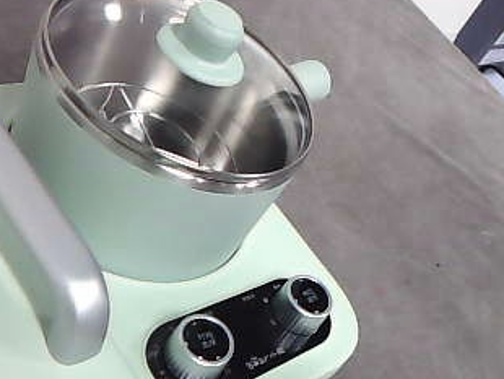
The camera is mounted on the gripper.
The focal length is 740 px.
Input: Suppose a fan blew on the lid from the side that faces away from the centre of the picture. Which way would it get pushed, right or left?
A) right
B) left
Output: A)
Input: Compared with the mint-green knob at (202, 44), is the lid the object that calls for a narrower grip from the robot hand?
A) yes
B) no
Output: B)
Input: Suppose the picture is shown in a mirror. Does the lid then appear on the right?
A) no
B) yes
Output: B)
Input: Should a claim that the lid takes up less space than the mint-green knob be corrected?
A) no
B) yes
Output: B)
